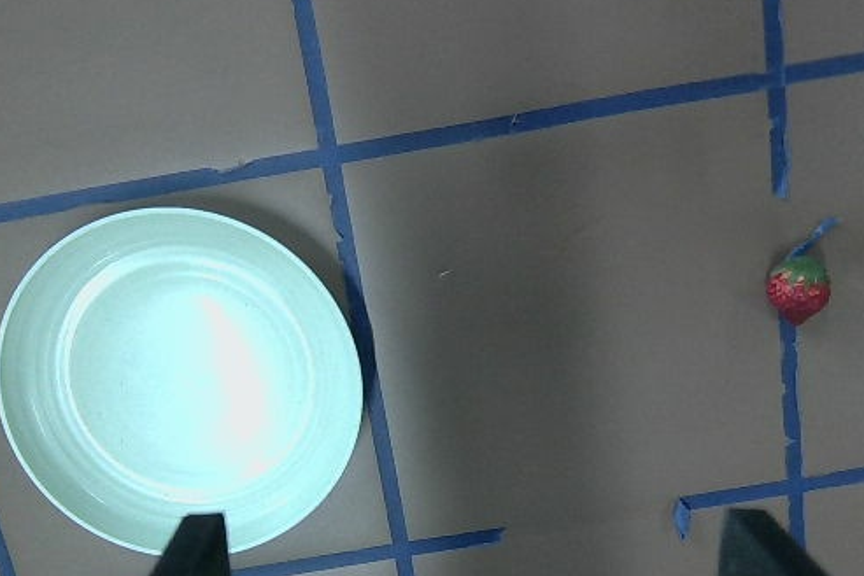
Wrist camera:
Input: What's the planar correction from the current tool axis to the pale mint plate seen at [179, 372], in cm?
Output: Left by 14.9 cm / down by 4.5 cm
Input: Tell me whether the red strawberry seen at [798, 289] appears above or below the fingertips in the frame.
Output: Above
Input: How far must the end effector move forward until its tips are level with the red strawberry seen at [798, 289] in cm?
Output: About 28.6 cm
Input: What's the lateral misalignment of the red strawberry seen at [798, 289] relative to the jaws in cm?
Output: Right by 18.5 cm
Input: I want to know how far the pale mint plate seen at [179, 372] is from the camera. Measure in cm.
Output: About 46.0 cm
